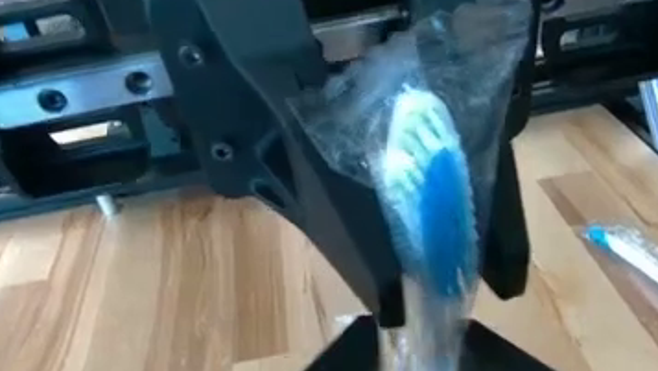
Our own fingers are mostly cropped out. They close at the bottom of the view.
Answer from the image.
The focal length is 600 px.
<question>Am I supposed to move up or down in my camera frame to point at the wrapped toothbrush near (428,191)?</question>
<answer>It has to go up to point at the wrapped toothbrush near (428,191).</answer>
